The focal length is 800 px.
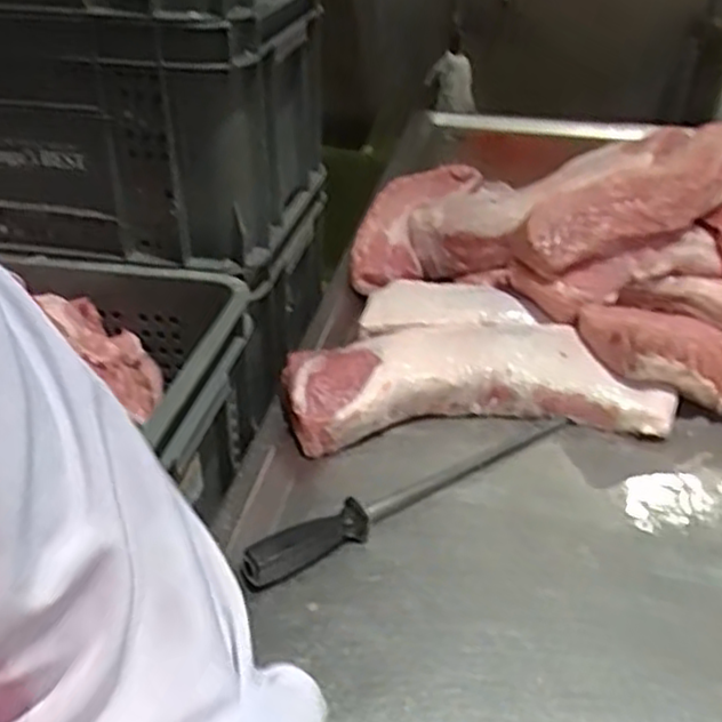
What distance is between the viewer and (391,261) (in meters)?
1.104

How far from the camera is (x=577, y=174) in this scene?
105.1cm

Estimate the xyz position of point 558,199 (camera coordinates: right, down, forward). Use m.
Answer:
(0.256, -0.210, 1.033)

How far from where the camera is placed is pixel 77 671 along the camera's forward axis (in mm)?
313

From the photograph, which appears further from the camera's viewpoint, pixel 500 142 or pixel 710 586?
pixel 500 142

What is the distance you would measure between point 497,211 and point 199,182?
1.441 feet

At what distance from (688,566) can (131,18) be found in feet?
2.331

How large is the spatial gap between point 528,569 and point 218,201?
1.505 ft

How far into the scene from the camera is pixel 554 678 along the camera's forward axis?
64.5cm

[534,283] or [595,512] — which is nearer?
[595,512]

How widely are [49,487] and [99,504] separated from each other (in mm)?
20

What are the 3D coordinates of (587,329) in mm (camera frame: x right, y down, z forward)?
(268, -37, 944)

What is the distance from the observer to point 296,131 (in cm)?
94.0

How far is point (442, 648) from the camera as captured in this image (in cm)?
66.4

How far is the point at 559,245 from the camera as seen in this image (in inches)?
36.63

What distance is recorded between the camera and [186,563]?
1.112 ft

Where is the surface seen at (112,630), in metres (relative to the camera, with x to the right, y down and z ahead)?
(-0.095, 0.103, 0.314)

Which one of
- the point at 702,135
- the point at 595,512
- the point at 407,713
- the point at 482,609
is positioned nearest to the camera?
the point at 407,713

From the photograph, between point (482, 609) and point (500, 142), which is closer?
point (482, 609)

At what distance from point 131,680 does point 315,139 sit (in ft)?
2.511

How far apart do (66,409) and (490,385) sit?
0.627 meters

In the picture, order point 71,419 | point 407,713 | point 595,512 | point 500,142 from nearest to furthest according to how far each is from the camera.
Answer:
1. point 71,419
2. point 407,713
3. point 595,512
4. point 500,142

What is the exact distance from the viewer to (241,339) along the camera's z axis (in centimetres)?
78.3
